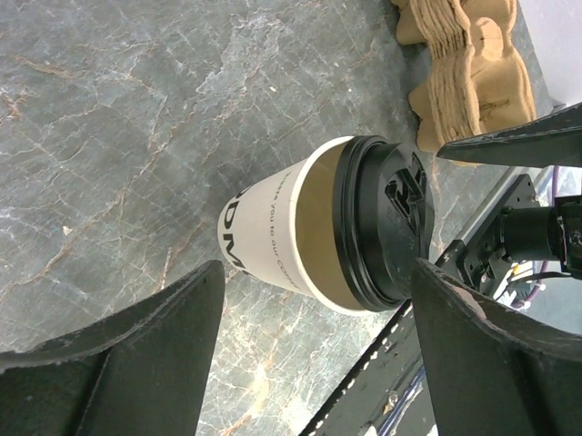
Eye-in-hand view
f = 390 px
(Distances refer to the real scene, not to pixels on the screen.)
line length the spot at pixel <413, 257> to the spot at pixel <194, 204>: 0.14 m.
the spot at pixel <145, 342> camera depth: 0.08 m.
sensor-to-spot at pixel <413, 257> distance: 0.19 m.
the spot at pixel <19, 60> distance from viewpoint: 0.21 m.
